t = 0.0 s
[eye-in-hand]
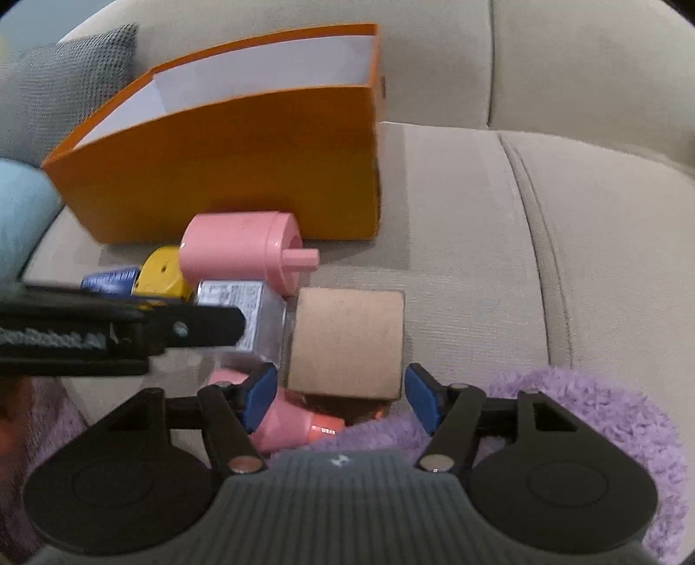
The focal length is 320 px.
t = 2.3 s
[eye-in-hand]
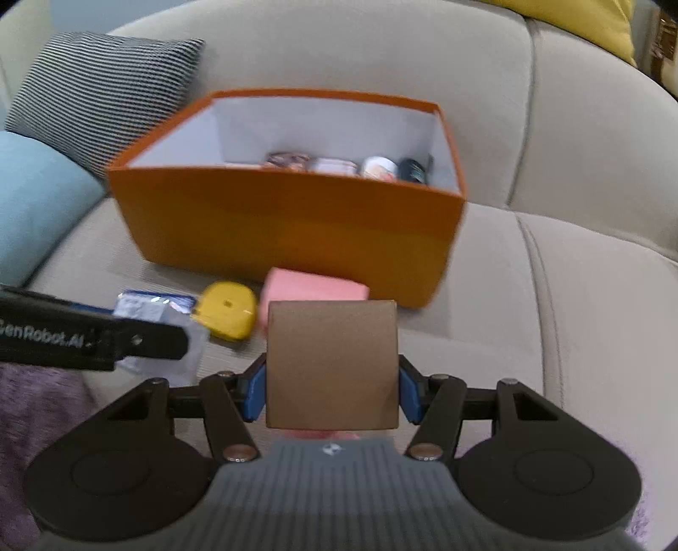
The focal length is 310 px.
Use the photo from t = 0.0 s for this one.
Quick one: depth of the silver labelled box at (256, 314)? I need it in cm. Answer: about 17.6 centimeters
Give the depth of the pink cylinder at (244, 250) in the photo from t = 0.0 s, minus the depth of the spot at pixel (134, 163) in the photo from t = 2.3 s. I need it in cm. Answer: -5.9 centimeters
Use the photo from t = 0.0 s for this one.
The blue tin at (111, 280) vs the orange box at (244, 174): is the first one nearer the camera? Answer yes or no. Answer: no
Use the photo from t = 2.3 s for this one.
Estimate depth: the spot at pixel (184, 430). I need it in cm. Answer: about 18.4 centimeters
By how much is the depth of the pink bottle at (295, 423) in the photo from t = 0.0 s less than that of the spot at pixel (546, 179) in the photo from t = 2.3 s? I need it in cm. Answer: 22.7 centimeters
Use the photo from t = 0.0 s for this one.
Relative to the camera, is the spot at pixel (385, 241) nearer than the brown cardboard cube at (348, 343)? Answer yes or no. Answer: no
